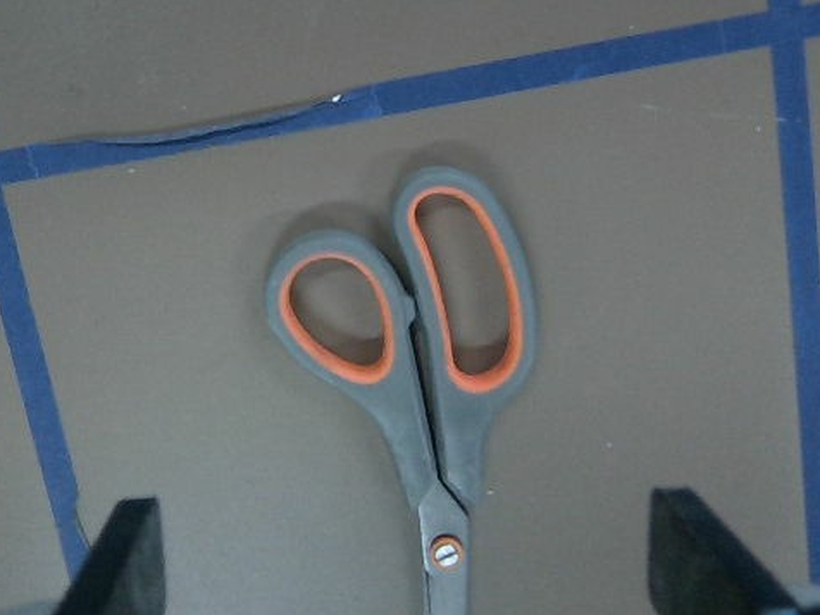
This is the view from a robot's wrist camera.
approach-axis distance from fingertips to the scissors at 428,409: 0.086m
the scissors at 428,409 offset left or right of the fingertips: right: 0.014m
